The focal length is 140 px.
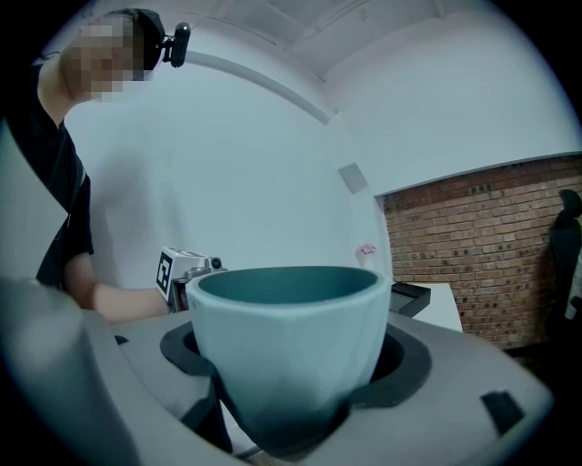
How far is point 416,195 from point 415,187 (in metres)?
0.06

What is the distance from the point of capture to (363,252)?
2.797 ft

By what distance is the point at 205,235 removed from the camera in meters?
0.40

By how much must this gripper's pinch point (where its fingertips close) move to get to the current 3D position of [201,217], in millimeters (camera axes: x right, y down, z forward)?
(-283, -105, 290)

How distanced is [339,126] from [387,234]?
94.5 centimetres

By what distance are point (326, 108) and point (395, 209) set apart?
0.98 meters

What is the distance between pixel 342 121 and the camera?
2.911 feet

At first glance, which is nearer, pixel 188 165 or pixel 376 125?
pixel 188 165

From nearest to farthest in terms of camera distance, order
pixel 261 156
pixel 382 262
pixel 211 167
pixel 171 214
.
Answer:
pixel 171 214, pixel 211 167, pixel 261 156, pixel 382 262

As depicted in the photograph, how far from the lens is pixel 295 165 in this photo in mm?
673

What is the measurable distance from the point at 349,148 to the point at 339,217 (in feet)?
1.74

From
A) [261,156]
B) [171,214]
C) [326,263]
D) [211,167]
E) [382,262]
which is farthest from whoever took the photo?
[382,262]

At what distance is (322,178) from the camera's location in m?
0.79

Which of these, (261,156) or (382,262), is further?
(382,262)

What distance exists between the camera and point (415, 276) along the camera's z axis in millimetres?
800

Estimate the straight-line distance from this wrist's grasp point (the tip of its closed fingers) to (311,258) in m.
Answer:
0.57

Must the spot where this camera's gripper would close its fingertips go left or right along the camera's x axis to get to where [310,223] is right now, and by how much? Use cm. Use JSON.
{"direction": "right", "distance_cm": 10.5}

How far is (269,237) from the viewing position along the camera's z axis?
540 millimetres

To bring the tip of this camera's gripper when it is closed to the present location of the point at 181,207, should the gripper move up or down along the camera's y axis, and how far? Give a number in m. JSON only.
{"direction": "up", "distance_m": 0.135}

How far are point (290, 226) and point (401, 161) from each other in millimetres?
895

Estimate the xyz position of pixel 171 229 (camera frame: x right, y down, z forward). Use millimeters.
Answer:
(-361, -13, 337)

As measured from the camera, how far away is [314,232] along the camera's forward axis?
0.69m

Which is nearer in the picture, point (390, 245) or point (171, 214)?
point (171, 214)

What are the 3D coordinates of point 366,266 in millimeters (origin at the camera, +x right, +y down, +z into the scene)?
(519, 222, 872)

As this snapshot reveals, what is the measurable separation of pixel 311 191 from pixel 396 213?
0.72 meters

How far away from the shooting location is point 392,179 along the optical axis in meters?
0.79

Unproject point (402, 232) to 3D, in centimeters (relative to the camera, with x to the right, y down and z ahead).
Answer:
(83.9, -1.3, 87.2)
